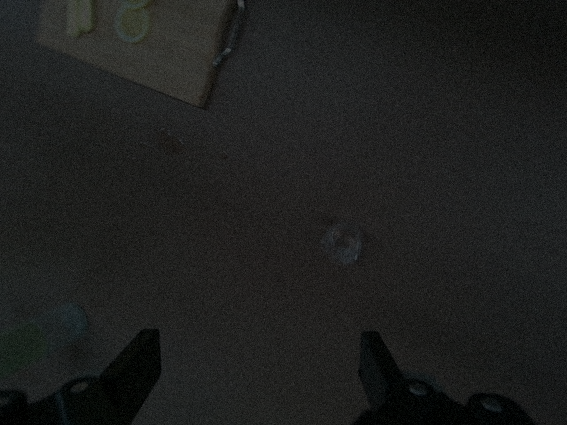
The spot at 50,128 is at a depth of 621 millimetres.
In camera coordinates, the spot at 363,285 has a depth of 489 millimetres.
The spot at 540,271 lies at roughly 421 millimetres from the camera.
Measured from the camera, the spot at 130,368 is 122 millimetres away.
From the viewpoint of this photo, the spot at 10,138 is 653 millimetres away.
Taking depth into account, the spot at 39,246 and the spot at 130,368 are 700 millimetres apart.
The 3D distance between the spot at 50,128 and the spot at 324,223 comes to 531 millimetres.
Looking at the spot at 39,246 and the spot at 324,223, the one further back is the spot at 39,246.
